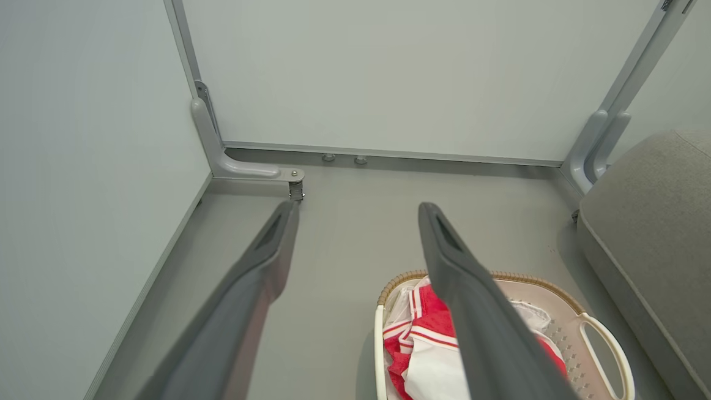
Pick the nearer of pixel x=196, y=271 and the clothing seen at x=428, y=351. clothing seen at x=428, y=351
Need the closer of pixel x=582, y=109 and pixel x=360, y=310 to the camera. pixel x=360, y=310
Of pixel x=475, y=373 and pixel x=626, y=319, which lies nearer to the camera? pixel x=475, y=373
What depth would a depth sensor at the camera report for pixel x=317, y=64? Give it in centimetres. Just the number. 63.0
what's the real distance pixel x=626, y=319 to the clothing seen at x=428, y=351
Give it in centimetres. Just the number. 42.6
How far apart, point to point, are pixel x=360, y=310 and pixel x=582, y=109? Give it in centimetres. Just the number. 69.7
